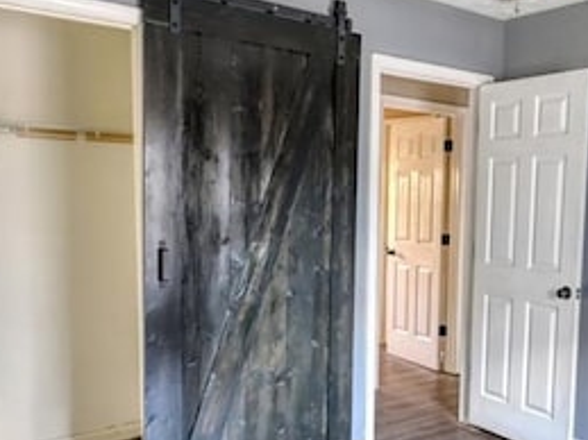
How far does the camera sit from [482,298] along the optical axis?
3907 millimetres

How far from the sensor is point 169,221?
9.96ft

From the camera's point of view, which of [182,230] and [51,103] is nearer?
[182,230]

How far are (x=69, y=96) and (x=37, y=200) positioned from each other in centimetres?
58

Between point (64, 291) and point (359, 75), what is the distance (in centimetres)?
199

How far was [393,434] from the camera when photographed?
3.95 meters

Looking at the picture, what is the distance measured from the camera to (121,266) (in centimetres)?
401

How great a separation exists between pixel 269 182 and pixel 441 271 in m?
2.57

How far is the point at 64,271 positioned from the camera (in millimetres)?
3885

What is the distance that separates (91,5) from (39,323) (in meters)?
1.78

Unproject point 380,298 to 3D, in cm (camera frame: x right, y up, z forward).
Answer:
(83, -74, 610)

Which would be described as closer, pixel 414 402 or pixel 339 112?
pixel 339 112

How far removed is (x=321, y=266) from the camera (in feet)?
11.1

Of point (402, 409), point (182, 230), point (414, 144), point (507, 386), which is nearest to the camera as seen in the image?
point (182, 230)

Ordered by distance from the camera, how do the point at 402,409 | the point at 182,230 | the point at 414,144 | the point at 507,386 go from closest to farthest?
the point at 182,230, the point at 507,386, the point at 402,409, the point at 414,144

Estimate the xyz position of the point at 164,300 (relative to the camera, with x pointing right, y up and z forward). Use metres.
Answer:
(-0.54, -0.37, 3.04)

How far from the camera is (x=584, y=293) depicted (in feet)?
11.3

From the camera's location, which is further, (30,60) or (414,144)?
(414,144)

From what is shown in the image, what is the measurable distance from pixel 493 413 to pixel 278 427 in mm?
1404

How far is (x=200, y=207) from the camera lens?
3.10 m

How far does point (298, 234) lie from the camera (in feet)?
10.9

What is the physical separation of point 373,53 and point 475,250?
53.2 inches

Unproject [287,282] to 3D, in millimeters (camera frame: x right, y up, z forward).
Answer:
(-13, -316, 3307)
